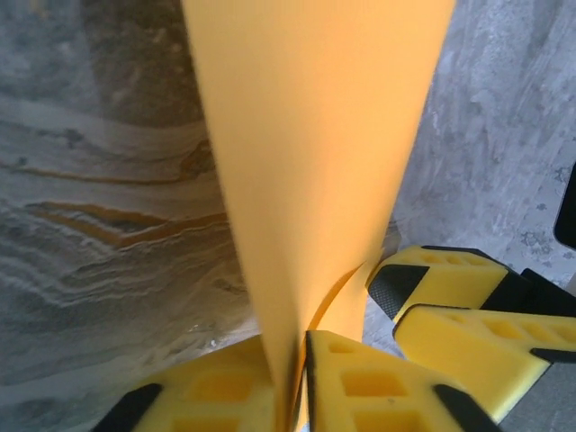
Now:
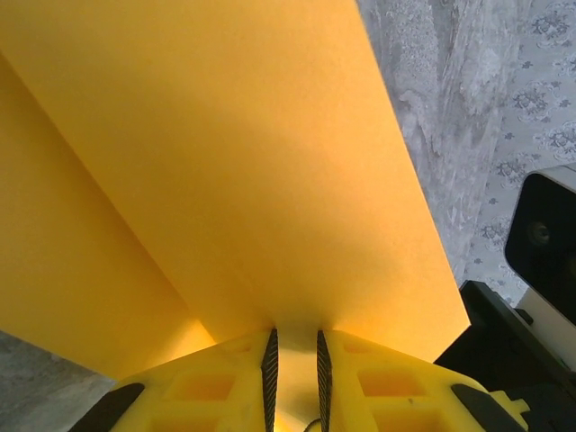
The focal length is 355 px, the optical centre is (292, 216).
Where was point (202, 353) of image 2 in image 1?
on the gripper
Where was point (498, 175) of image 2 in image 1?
[554, 179]
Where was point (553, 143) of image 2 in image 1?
out of view
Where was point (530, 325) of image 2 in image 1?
moved
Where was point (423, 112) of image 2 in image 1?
[493, 115]
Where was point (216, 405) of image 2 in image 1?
on the gripper
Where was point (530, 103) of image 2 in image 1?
out of view
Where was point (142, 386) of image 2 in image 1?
on the gripper
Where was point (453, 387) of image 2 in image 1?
on the gripper
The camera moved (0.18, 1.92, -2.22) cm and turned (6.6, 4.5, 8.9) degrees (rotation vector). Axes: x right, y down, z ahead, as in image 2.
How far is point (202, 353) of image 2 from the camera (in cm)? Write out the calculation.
Same point in image 1: it moves with the camera, so can't triangulate
Depth by eye ≈ 7.5 cm
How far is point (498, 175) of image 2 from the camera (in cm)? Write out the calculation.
Same point in image 1: (554, 179)
Lens distortion: small
With the camera's turn undone = (554, 179) rotated by (-6.6, -4.5, -8.9) degrees = (506, 185)
Shift in y = 185 − 175 = 10 px
Pixels from centre = 185 − 216 = -31 px
Depth = (focal length × move down − pixels from centre × move ahead) / shift = (355 × 1.92 − (-31) × (-2.22)) / 10 = (681.6 − 68.82) / 10 = 612.78 / 10 = 61.3 cm
